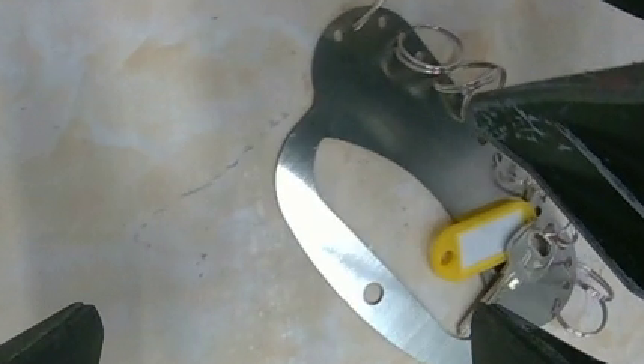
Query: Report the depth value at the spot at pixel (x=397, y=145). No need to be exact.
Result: Around 231 mm
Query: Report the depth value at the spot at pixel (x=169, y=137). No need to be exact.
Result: Around 192 mm
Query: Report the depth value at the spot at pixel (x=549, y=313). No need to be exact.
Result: Around 271 mm
